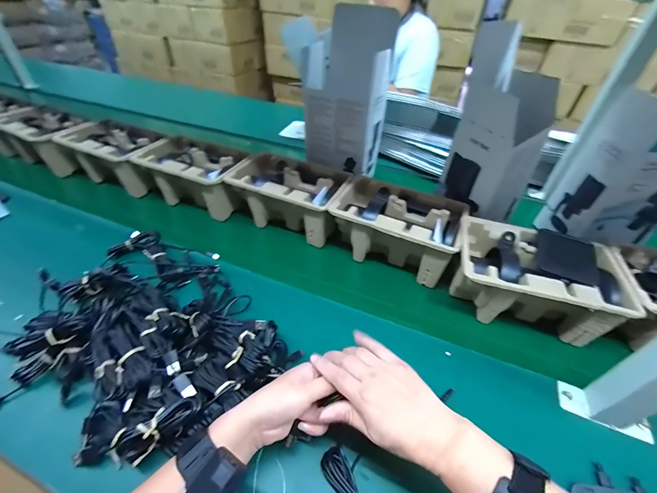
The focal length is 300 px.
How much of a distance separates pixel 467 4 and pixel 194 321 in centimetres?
188.7

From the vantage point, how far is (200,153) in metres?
0.69

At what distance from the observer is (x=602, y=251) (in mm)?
469

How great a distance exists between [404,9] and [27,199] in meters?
1.32

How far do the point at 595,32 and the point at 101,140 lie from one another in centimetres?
208.6

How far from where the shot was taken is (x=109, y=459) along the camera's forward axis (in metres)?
0.34

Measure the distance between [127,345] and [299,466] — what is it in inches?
10.10

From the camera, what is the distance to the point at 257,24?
1.88 metres

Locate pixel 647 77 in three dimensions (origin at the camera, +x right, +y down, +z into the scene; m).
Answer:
(1.322, -0.699, 1.262)

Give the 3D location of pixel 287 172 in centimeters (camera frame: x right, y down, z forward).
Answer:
(-8.7, -15.6, 64.3)

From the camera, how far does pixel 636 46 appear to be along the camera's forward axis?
1.803 ft

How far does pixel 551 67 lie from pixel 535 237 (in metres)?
1.57

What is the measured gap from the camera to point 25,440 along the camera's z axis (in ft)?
1.18

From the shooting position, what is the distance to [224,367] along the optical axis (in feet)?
1.27

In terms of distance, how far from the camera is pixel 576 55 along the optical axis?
1474mm

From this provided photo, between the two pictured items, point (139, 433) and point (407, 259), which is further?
point (407, 259)

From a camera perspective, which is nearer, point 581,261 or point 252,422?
point 252,422

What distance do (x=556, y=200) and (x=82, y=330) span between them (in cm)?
85.4

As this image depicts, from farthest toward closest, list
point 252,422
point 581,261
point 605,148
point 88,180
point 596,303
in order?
point 88,180 → point 605,148 → point 581,261 → point 596,303 → point 252,422

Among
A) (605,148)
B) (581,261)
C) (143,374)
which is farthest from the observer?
(605,148)

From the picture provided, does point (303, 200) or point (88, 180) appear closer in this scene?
point (303, 200)

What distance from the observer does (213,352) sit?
1.354 ft

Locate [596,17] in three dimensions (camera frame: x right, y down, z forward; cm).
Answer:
(123.6, -105.2, 140.2)
